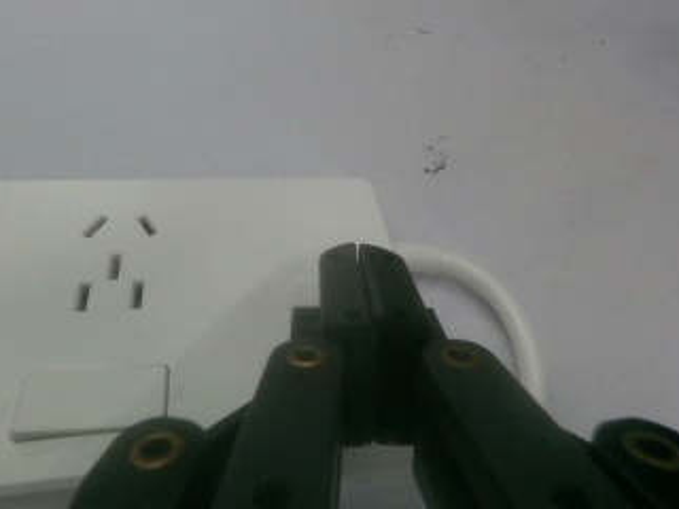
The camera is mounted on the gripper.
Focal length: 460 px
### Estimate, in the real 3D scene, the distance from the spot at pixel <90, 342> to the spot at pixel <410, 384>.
Estimated: 7.3 cm.

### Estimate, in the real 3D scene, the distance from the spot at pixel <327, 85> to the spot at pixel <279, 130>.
Estimated: 4.5 cm.

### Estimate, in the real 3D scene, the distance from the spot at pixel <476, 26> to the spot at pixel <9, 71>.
Estimated: 26.6 cm.

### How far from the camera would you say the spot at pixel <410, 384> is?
Depth: 8.0 cm.

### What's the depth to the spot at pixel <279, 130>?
It's roughly 20.3 cm from the lens.

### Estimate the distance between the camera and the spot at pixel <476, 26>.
About 30.0 cm from the camera.

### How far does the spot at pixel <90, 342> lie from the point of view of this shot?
That's 10.3 cm.

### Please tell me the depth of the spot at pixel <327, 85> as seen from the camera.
23.0 cm from the camera.

